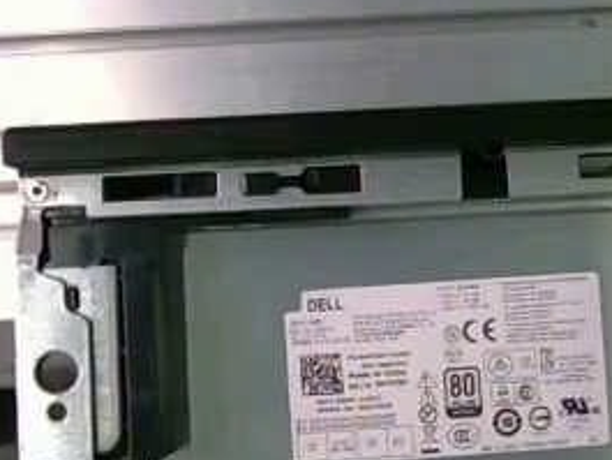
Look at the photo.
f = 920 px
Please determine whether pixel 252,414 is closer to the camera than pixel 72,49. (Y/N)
Y
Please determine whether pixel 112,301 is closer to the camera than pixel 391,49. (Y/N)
Y
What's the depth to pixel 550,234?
21.8 centimetres
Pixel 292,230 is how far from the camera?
22.3 centimetres
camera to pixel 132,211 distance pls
21.7 centimetres
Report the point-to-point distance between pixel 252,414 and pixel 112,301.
4.3 centimetres
